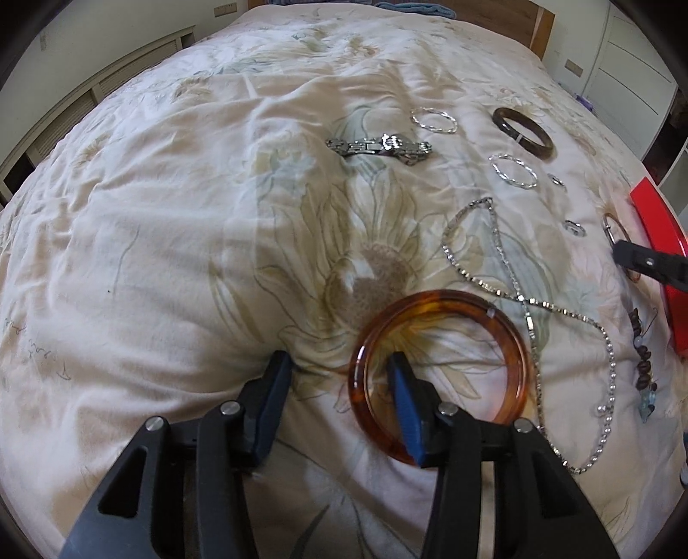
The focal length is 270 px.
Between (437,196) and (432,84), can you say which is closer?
(437,196)

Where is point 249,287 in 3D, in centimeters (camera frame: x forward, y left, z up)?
(8.0, 2.9, 0.1)

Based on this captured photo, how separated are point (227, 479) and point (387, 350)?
6.7 centimetres

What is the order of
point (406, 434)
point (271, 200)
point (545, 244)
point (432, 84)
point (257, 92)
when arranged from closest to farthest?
1. point (406, 434)
2. point (271, 200)
3. point (545, 244)
4. point (257, 92)
5. point (432, 84)

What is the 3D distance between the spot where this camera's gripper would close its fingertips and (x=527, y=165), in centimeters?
20.3

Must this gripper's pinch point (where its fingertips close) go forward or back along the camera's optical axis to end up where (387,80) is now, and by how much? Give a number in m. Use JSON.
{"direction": "forward", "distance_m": 0.038}

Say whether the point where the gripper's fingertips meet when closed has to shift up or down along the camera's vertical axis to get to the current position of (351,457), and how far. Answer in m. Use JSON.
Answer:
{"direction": "down", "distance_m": 0.019}

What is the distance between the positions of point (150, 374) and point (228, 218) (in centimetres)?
5.8

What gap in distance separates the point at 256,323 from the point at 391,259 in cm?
5.9

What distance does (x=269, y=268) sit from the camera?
8.5 cm

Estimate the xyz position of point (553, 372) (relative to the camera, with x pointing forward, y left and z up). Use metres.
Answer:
(0.085, -0.094, -0.037)

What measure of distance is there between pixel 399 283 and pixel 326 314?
0.104ft

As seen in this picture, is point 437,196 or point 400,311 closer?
point 400,311

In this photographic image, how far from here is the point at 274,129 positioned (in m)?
0.118

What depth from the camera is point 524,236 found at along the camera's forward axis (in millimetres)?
117

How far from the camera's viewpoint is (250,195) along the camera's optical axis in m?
0.090

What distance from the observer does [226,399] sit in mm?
70

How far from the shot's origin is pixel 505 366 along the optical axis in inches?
3.45

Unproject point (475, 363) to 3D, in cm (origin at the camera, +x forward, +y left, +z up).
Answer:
(8.9, -5.2, -2.8)

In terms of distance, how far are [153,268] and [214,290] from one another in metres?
0.032

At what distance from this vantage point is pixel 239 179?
96 millimetres

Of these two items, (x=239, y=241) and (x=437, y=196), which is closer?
(x=239, y=241)

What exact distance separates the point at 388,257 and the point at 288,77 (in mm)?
192

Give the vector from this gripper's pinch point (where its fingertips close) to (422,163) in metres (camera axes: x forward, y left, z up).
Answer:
(0.010, -0.050, 0.111)

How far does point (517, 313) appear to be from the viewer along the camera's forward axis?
0.319 ft

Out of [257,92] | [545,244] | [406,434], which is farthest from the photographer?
[257,92]

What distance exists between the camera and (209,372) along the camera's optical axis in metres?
0.068
